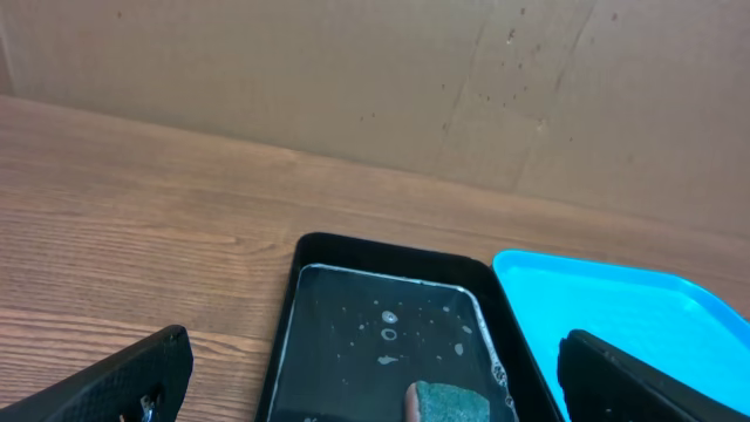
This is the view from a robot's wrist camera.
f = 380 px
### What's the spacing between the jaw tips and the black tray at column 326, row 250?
262 mm.

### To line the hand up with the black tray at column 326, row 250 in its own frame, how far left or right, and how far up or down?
46 mm left, 115 mm down.

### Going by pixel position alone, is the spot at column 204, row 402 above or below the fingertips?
Below.

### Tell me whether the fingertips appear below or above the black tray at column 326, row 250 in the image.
Below.

